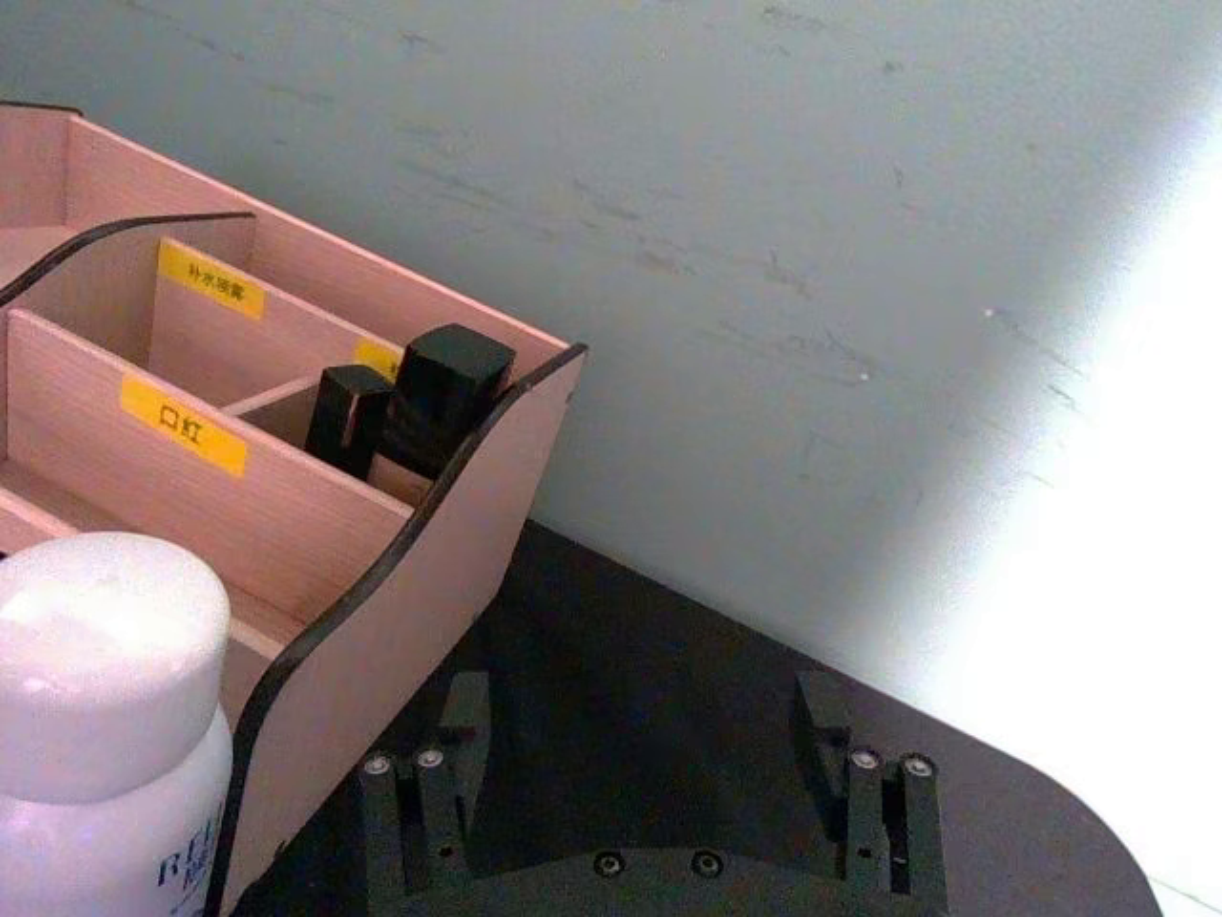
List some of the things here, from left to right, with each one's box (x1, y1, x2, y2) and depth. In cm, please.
1. white plastic bottle: [0, 533, 231, 917], 10.7 cm
2. pink wooden organizer: [0, 103, 584, 915], 30.7 cm

